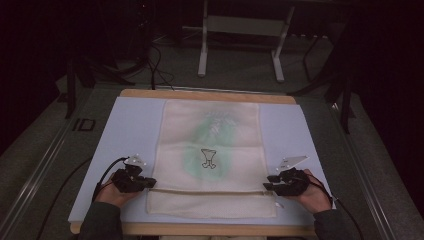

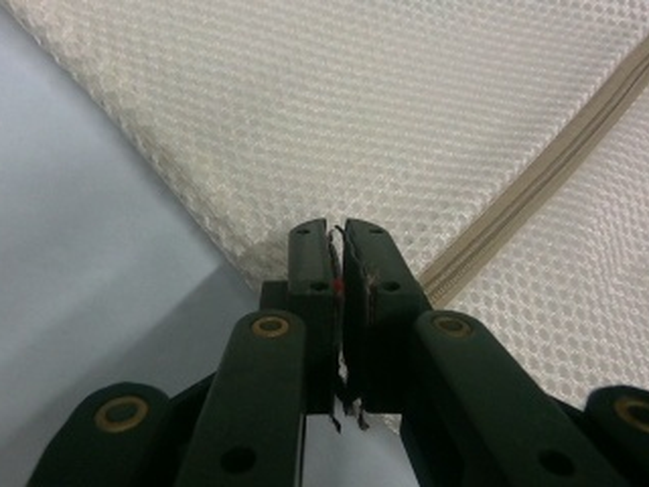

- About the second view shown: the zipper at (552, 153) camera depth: 0.15 meters
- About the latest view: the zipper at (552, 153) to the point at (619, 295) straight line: 0.05 meters
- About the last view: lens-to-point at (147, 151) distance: 0.11 meters
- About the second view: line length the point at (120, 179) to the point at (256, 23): 0.06 meters
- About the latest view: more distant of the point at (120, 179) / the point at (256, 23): the point at (256, 23)
